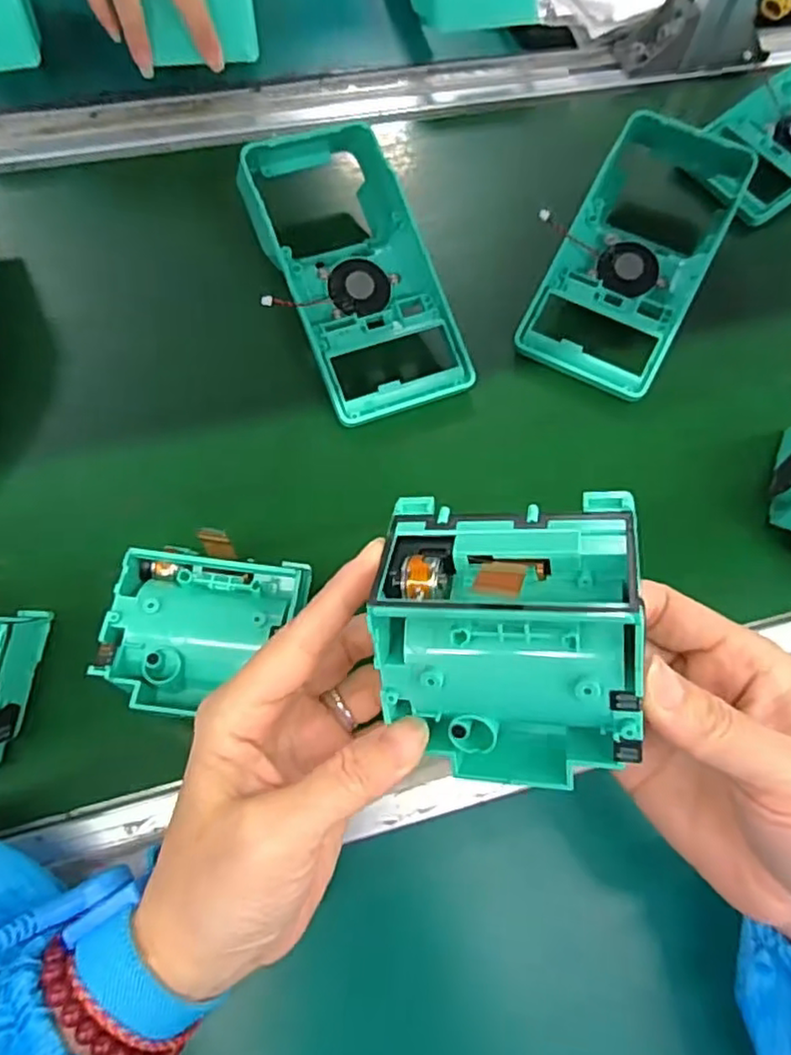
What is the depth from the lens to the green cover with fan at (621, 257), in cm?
39.0
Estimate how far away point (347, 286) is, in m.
0.35
